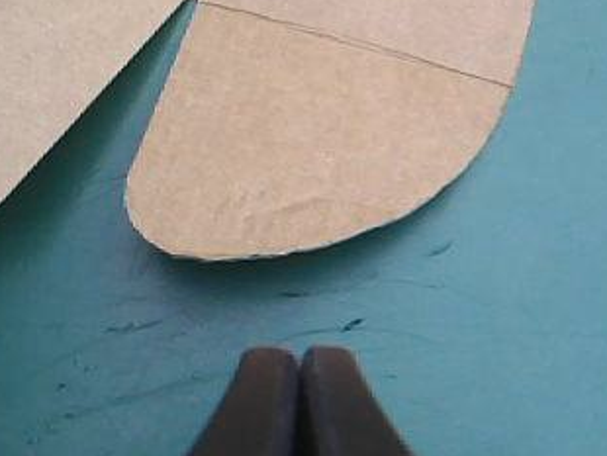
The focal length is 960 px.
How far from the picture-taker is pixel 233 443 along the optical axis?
9.5 centimetres

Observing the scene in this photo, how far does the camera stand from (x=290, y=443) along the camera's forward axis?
0.324 ft

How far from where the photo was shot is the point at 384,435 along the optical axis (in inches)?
3.85

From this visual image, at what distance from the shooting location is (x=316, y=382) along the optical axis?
0.355 feet

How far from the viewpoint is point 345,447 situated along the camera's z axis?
9.5cm

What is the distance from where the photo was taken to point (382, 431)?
9.9cm
